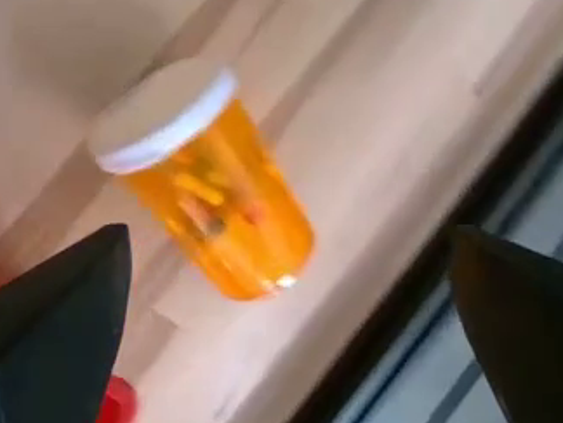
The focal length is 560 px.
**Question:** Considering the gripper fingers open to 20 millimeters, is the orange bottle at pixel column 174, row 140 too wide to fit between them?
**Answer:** Yes.

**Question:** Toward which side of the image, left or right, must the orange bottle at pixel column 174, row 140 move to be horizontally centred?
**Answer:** right

